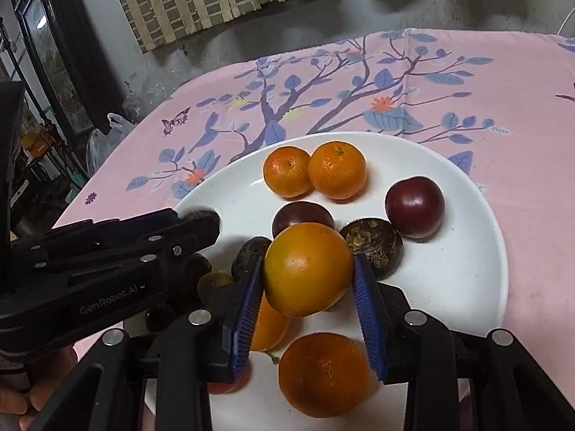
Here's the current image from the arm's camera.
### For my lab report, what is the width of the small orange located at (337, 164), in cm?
4.5

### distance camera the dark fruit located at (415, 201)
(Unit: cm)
16.9

